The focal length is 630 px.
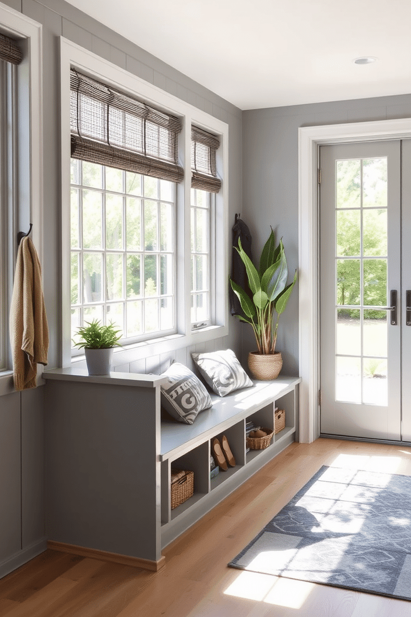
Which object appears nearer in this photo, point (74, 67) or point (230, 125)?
point (74, 67)

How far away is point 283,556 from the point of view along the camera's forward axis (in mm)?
2948

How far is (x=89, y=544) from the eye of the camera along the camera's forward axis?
9.68 ft

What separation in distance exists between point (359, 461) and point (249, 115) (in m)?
2.84

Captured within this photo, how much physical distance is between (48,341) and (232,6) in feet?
6.01

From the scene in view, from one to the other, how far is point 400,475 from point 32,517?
7.79 ft

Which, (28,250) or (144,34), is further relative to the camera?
(144,34)

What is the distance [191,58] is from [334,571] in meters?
2.94

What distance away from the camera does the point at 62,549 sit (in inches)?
118

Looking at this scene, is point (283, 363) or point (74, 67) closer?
point (74, 67)

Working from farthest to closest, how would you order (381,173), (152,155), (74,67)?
(381,173) → (152,155) → (74,67)

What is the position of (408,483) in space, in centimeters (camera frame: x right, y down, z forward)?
(127, 109, 396)

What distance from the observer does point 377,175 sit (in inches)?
189

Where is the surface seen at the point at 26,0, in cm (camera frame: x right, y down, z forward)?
(-79, -136, 273)

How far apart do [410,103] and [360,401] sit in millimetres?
2314

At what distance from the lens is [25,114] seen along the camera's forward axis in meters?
2.77

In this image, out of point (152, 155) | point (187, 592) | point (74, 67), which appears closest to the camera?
point (187, 592)

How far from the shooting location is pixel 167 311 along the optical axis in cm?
417

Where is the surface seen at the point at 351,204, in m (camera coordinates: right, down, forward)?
(1.15, -0.82, 4.92)

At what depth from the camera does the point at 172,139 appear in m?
4.14

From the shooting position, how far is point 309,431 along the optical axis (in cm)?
495

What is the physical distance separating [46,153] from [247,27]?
1292 mm

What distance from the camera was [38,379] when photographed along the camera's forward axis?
9.55ft
